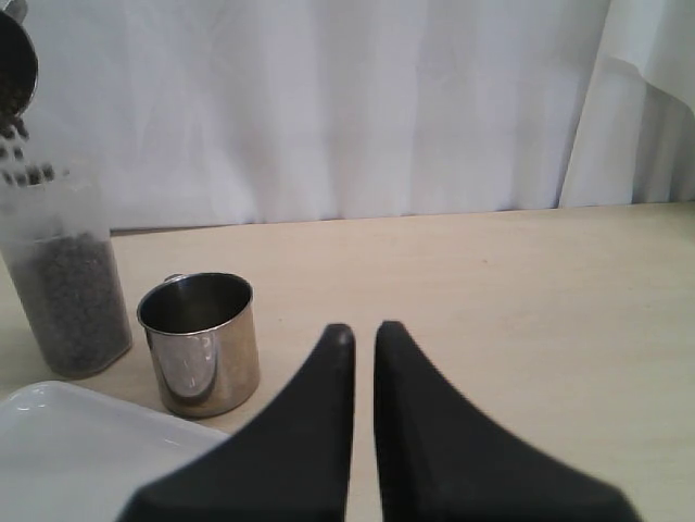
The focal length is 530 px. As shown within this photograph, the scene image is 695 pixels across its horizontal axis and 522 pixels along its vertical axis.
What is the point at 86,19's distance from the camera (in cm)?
59.8

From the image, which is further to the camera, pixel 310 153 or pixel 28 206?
pixel 310 153

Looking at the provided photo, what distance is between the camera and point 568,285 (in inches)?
22.27

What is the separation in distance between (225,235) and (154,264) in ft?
0.332

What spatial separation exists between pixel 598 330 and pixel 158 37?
556 millimetres

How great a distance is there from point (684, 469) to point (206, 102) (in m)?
0.582

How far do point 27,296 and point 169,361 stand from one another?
135 mm

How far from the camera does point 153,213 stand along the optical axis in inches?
27.87

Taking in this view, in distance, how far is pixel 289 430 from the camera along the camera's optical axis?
0.072 m

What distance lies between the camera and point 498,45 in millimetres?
637

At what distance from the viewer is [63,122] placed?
2.127ft

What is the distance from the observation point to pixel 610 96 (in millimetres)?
675

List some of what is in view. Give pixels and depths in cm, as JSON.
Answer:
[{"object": "tray", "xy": [64, 436], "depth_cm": 38.9}]

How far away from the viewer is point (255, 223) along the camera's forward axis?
722 mm

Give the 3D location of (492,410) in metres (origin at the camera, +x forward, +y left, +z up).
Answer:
(0.406, -0.110, -0.128)

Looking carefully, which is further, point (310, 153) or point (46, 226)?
point (310, 153)

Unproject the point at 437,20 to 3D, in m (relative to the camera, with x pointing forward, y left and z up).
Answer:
(0.618, -0.104, 0.253)

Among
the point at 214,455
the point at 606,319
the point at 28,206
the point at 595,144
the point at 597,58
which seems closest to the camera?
the point at 214,455
